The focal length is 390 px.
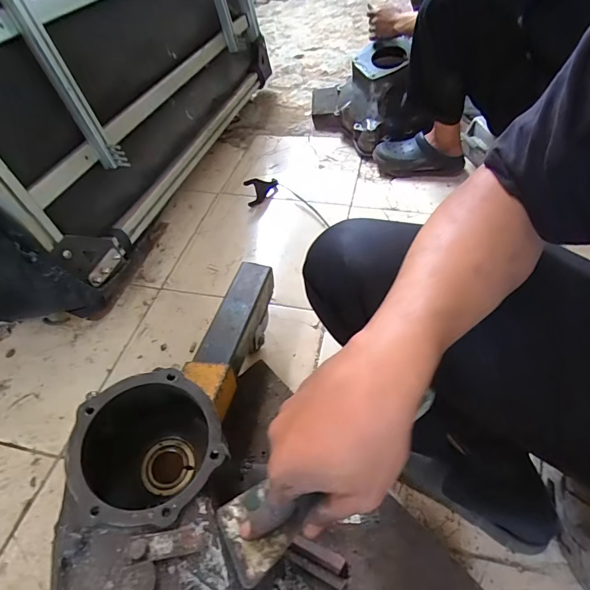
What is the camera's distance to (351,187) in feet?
3.701

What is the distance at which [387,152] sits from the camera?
3.625 ft

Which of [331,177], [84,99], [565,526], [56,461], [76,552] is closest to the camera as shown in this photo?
[76,552]

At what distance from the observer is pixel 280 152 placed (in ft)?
4.150

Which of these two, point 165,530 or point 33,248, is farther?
point 33,248

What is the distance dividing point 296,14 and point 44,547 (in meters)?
1.983

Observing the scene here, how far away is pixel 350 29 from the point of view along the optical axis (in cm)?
162.2

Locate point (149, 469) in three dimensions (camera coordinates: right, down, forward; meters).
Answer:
(-0.172, 0.206, 0.464)

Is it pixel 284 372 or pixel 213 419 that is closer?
pixel 213 419

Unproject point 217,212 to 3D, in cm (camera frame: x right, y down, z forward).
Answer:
(-21.5, -22.8, 108.3)

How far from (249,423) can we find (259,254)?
1.467 feet

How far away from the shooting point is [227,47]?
1149mm

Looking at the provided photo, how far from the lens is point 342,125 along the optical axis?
126.6cm

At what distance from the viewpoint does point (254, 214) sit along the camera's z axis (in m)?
1.087

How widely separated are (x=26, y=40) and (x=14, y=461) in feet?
2.340

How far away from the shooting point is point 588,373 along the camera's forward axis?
1.259 ft

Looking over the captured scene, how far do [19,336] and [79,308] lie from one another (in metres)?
0.128

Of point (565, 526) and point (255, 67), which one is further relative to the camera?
point (255, 67)

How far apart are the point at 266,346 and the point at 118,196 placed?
0.499 metres

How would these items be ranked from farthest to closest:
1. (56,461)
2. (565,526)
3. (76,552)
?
(56,461)
(565,526)
(76,552)

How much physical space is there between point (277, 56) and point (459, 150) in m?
0.930

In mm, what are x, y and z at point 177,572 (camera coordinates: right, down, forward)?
(-96, 228, 322)

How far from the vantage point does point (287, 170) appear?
47.89 inches
